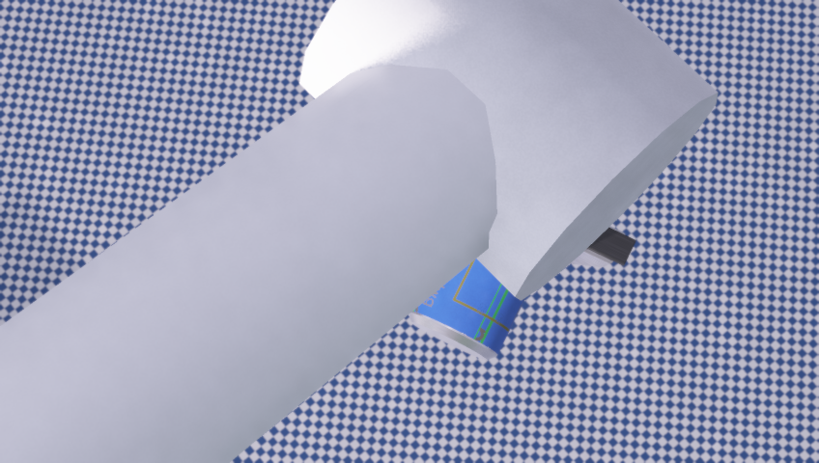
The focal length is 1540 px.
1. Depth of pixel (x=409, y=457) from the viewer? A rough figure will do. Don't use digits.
One hundred eighty-six centimetres
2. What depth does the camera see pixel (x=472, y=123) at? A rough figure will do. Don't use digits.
Forty-nine centimetres
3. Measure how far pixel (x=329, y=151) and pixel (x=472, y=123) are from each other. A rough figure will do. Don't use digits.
Five centimetres
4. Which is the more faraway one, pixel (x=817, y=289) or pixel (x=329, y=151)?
Pixel (x=817, y=289)
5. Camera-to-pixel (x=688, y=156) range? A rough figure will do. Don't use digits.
One hundred ninety-seven centimetres
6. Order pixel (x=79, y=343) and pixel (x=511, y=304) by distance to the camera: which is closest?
Pixel (x=79, y=343)
